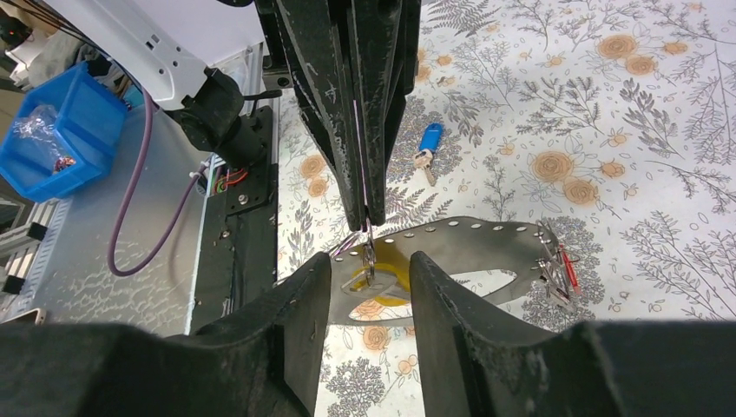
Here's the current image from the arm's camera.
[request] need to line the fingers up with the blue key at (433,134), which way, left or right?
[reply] right
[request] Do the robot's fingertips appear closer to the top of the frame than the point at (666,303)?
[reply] yes
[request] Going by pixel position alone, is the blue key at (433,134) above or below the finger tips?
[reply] above
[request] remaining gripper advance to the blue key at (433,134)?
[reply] around 29.5 cm
